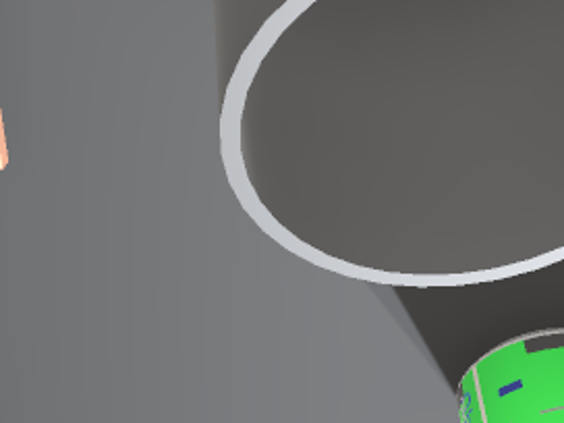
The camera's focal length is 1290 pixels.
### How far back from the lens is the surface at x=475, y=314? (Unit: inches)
The surface at x=475, y=314 sits about 14.2 inches away.

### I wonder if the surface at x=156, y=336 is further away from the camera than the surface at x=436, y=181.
yes

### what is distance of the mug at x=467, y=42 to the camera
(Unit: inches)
Looks like 10.0 inches.

